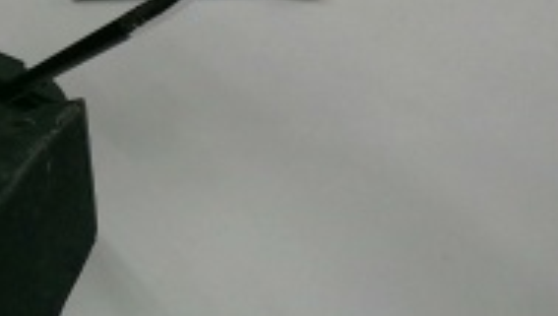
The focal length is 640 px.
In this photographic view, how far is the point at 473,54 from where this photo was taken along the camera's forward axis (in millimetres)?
286

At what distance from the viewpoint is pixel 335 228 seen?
0.246m

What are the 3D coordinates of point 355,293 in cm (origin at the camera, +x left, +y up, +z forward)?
(-2.7, -4.7, 23.0)

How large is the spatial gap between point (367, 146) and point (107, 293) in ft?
0.383

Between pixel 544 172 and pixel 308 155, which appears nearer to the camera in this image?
pixel 544 172

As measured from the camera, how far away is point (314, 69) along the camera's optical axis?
297mm

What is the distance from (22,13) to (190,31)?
0.358ft

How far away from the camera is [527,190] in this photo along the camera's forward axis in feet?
0.792

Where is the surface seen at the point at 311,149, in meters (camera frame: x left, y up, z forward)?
(-0.014, 0.004, 0.270)

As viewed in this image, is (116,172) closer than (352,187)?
No

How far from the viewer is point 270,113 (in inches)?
11.27

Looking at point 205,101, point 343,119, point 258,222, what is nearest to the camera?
point 258,222

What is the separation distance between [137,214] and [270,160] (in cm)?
5.8

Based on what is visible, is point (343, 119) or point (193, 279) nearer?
point (193, 279)

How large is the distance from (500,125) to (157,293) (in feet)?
0.491

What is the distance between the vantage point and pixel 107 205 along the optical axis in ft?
0.891

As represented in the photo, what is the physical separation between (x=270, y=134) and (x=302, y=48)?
2.08 inches

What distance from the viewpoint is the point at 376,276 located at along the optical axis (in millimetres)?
232

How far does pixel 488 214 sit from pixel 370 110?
0.221 feet

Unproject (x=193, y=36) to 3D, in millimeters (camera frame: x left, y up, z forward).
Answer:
(44, 62, 326)

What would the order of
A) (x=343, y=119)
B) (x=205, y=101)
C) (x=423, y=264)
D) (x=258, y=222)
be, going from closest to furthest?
(x=423, y=264)
(x=258, y=222)
(x=343, y=119)
(x=205, y=101)

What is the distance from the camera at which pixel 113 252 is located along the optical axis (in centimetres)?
25.8

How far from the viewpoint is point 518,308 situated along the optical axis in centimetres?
21.7
